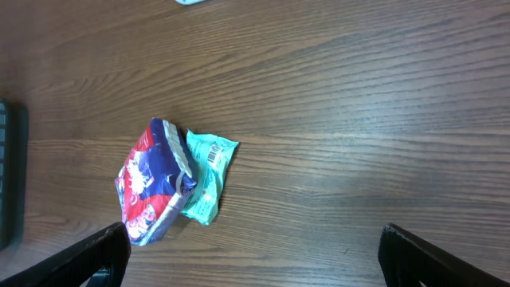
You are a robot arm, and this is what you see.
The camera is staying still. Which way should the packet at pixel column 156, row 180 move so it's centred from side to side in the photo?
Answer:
right
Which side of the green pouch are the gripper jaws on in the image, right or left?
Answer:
right
